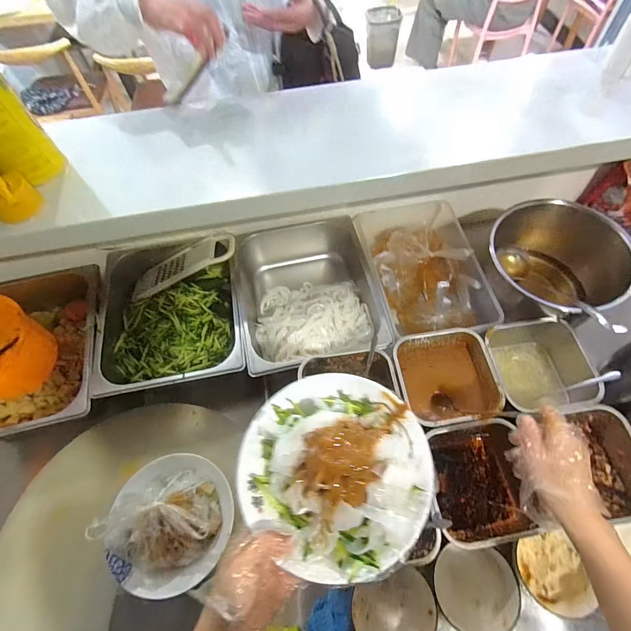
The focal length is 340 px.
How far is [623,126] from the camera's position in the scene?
1647 millimetres

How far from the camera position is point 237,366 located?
608mm

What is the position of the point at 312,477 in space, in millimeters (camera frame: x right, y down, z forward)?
(-2, 146, 296)

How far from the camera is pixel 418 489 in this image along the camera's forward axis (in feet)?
1.009

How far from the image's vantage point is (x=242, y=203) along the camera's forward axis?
2.270ft

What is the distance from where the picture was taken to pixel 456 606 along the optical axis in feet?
1.450

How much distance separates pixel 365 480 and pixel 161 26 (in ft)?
2.600

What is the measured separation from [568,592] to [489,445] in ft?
0.704

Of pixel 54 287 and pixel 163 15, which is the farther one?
pixel 54 287

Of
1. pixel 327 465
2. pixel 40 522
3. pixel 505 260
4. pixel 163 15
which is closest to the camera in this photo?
pixel 327 465

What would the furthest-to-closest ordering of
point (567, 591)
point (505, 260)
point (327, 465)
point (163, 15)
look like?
point (505, 260) → point (163, 15) → point (567, 591) → point (327, 465)

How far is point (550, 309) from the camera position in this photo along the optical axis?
58.7 centimetres

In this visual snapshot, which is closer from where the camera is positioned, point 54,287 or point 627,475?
point 627,475

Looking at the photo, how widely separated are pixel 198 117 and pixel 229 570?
0.777 m

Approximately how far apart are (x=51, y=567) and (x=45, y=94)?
2.320 m

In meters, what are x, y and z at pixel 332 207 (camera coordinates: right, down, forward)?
(0.039, -0.232, 0.758)

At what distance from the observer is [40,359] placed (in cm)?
64.8

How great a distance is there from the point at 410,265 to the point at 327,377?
44.3 cm

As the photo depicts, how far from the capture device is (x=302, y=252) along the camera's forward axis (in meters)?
0.802

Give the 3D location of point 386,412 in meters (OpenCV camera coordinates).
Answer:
(0.076, 0.103, 0.352)

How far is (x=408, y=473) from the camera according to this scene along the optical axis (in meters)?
0.307

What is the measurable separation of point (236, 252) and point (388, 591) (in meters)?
0.644

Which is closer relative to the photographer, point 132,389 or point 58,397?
point 132,389
